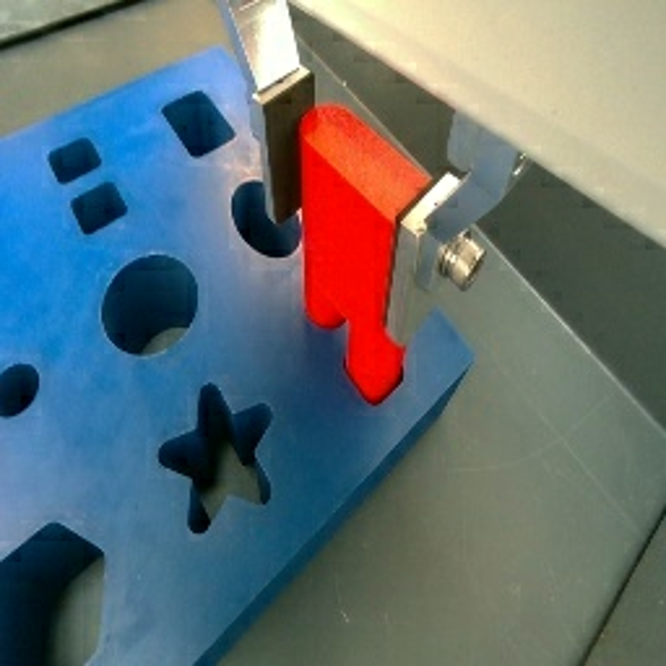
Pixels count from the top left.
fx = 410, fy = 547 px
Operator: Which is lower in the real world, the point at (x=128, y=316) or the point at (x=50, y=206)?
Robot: the point at (x=128, y=316)
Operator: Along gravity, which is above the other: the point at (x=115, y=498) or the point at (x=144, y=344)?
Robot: the point at (x=115, y=498)
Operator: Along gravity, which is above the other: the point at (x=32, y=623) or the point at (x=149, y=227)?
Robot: the point at (x=149, y=227)
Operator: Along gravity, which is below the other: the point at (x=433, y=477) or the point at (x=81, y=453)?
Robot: the point at (x=433, y=477)
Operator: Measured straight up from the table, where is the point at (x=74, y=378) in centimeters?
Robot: 4.9 centimetres
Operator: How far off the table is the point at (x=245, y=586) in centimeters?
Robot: 4.9 centimetres
